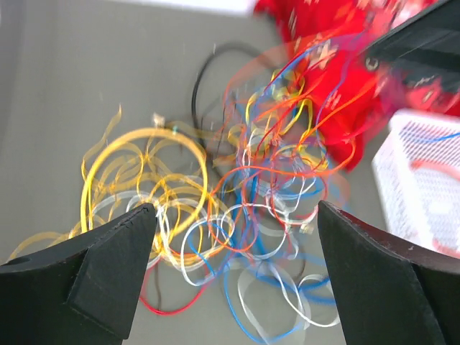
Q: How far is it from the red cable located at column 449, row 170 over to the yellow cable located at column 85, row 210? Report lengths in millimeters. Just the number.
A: 705
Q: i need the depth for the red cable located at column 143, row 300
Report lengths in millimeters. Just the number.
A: 343
